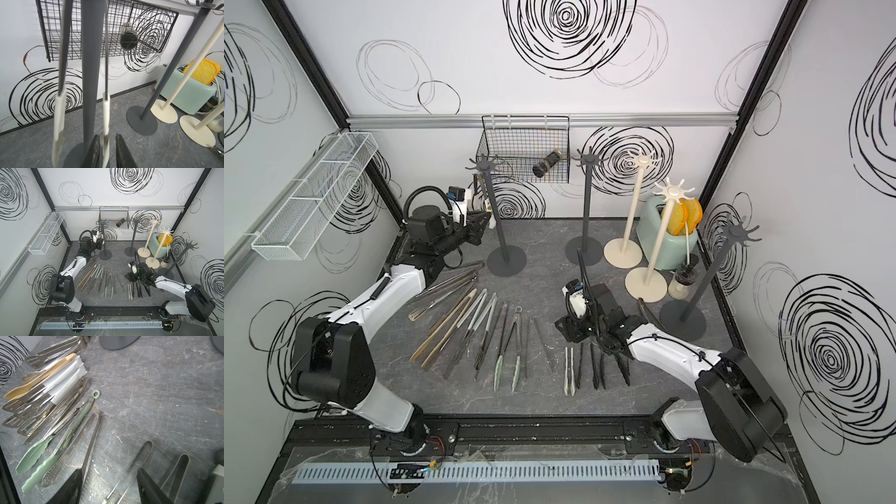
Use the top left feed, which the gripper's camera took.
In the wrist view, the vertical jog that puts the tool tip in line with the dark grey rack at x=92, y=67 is 5.2 centimeters up.
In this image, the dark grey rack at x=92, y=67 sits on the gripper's left.
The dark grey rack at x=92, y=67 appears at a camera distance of 10.6 centimeters.
